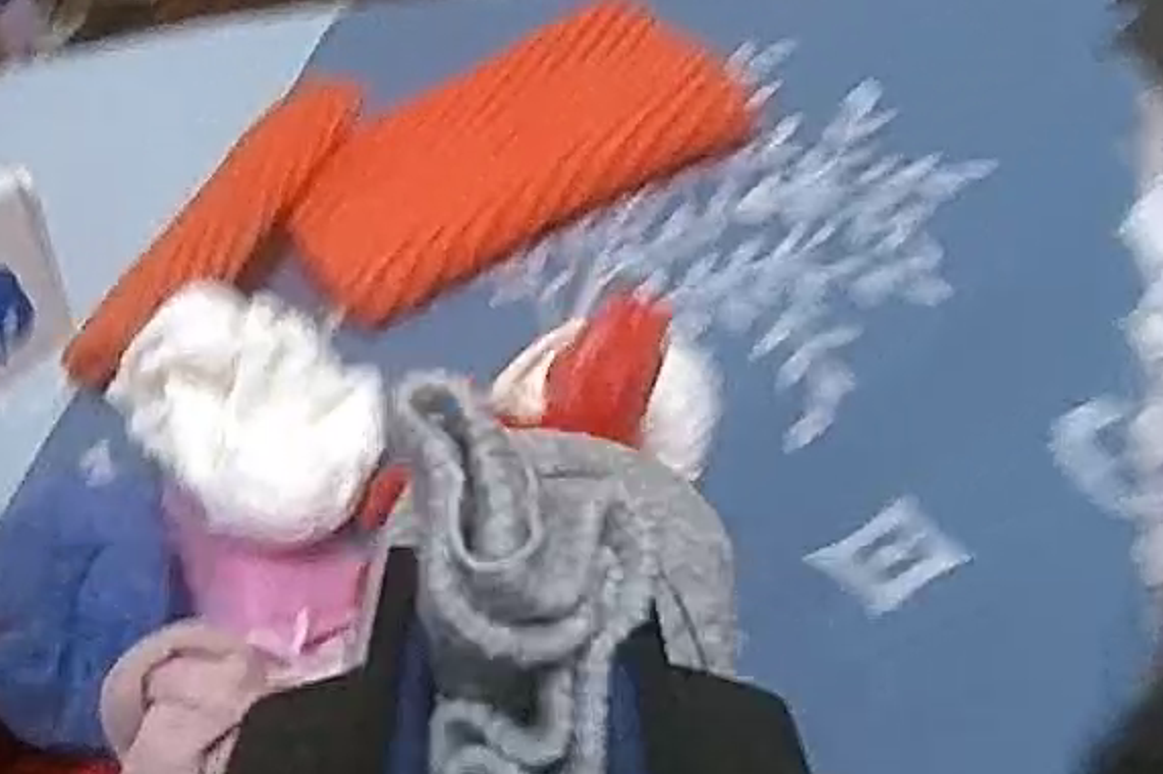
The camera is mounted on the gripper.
Would panning the wrist camera slightly right bring the pale pink cloth near (176,699) nearer the image centre?
Answer: no
Which side of the pale pink cloth near (176,699) do I nudge, right or left, so it ends up farther from the middle of the image?
Answer: right
